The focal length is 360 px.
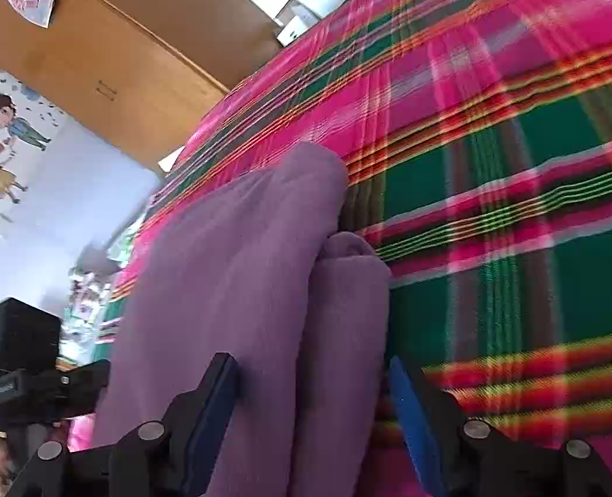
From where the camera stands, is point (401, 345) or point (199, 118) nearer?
point (401, 345)

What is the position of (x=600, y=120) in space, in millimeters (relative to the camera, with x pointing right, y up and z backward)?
(111, 51, -96)

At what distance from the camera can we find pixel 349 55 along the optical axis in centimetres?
30.9

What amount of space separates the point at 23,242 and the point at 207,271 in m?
1.671

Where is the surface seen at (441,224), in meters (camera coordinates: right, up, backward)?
(0.053, 0.010, -0.134)

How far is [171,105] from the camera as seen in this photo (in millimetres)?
1288

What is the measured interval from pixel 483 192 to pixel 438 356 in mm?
65

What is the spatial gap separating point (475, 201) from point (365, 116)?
120 millimetres

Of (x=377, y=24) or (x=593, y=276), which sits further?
(x=377, y=24)

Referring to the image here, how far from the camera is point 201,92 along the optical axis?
3.936ft

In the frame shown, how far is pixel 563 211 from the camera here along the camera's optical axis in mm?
96

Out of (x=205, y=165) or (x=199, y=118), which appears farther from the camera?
(x=199, y=118)

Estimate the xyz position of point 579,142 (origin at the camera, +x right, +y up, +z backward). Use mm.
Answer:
(101, 41, -101)

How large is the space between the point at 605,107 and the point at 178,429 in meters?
0.181

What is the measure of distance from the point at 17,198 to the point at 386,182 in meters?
1.801

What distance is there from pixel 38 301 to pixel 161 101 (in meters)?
1.044

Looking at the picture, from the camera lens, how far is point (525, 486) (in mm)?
55

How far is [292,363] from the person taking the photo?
0.113m

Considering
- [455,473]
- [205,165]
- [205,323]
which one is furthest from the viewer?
[205,165]

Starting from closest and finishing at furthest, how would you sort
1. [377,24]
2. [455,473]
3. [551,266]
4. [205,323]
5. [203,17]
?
[455,473], [551,266], [205,323], [377,24], [203,17]

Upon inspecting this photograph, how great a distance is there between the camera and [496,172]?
12.5 centimetres

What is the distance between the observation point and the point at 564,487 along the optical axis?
1.81 inches

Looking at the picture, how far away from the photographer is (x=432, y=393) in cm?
8.5
